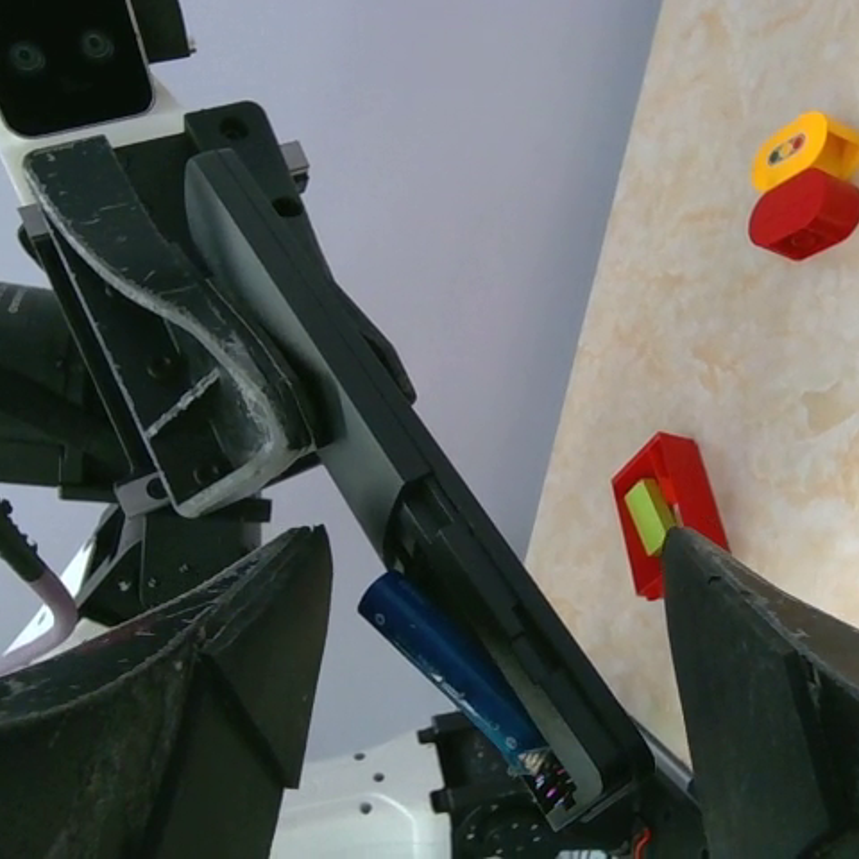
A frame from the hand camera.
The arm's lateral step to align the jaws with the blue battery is 1.0 centimeters to the left.
